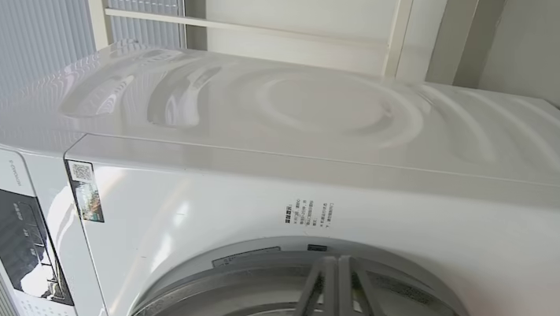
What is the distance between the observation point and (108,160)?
1.283 ft

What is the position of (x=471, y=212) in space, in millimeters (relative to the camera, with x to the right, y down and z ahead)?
(195, 53, 376)

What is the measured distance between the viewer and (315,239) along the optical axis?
403 mm

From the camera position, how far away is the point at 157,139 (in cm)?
44.0

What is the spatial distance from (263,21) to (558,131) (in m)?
0.933

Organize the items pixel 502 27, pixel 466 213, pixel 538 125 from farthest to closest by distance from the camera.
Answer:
pixel 502 27, pixel 538 125, pixel 466 213

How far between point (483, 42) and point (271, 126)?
2.769 ft

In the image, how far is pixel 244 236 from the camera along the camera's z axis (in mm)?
410

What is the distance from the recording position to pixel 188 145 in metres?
0.433

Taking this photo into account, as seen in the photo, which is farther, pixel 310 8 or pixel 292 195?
pixel 310 8

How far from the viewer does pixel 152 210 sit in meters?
0.405

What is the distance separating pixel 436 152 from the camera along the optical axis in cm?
46.5

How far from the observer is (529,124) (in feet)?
1.997

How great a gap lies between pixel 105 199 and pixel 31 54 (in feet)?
3.685

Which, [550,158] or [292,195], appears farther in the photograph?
[550,158]

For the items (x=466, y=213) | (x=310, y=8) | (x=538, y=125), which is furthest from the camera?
(x=310, y=8)

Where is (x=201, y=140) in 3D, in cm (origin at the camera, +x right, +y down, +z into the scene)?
(-8.4, -1.7, 44.4)

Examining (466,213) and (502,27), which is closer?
(466,213)

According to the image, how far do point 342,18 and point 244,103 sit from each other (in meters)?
0.821

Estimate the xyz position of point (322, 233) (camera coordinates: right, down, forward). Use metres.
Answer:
(0.044, 0.078, 0.399)

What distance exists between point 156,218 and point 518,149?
1.506 ft

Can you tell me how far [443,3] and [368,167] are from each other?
40.46 inches

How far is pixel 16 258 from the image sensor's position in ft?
1.453
